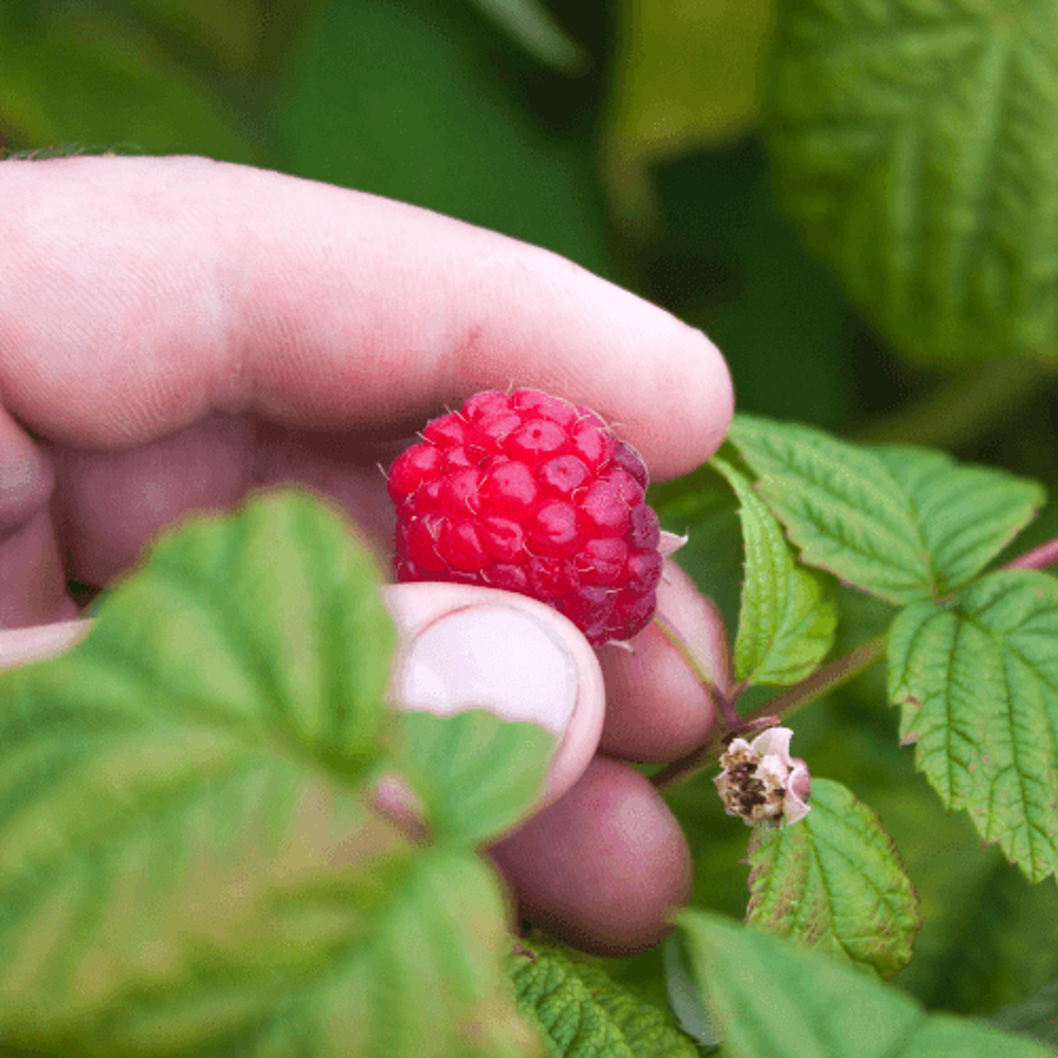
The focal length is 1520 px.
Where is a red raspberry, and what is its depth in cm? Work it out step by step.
Pixel: (532, 511)
Edge pixels: (409, 449), (659, 574)
Span in the image = √((659 - 409)² + (574 - 449)²) = 280 px
Real span ≈ 2.1 cm
Depth = focal length · real span / span in the image = 1520 · 2.1 / 280 = 11.4 cm
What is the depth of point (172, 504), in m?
0.14
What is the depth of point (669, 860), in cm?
13.5
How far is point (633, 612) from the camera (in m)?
0.12
